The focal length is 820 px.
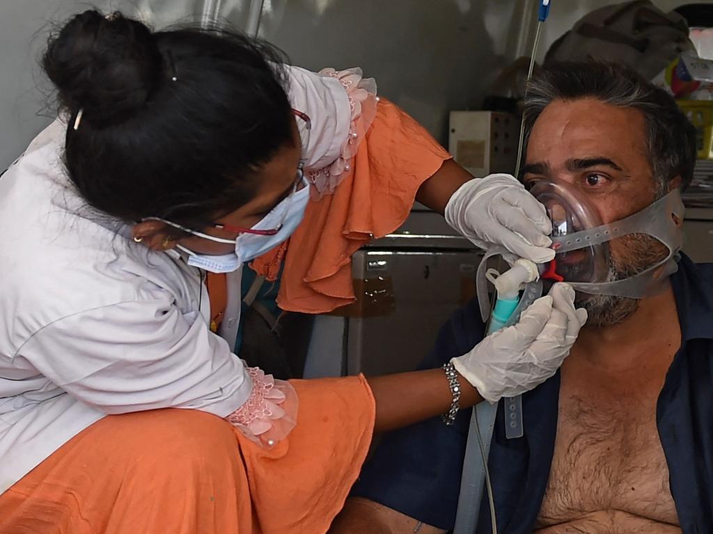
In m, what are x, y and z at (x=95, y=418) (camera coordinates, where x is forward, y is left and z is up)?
(1.22, 0.39, -0.23)

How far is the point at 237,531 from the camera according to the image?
1.17m

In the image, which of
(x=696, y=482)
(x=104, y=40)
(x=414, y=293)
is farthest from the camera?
(x=414, y=293)

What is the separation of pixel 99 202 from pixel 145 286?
0.45 ft

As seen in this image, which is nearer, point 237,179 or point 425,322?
point 237,179

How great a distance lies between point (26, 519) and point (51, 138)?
566 millimetres

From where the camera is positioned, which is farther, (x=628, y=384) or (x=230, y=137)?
(x=628, y=384)

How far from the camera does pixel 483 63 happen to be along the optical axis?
3.11 meters

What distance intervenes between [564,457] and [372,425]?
449mm

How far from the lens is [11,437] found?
1.20 m

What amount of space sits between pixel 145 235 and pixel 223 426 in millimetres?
302

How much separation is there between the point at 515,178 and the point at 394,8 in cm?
137

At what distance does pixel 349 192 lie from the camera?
157cm

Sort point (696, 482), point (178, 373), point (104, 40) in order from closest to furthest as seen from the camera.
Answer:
point (104, 40)
point (178, 373)
point (696, 482)

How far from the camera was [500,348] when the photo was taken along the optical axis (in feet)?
4.36

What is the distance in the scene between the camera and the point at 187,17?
218cm

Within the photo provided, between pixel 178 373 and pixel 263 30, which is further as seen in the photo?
pixel 263 30

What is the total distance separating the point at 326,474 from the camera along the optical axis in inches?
49.2

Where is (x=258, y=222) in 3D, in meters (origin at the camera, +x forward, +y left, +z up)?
(1.15, 0.14, 0.06)

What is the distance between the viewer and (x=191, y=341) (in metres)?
1.16

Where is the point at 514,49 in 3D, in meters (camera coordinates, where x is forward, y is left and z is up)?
(3.22, -0.62, 0.85)

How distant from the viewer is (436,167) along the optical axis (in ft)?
5.01

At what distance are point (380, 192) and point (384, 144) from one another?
9 centimetres
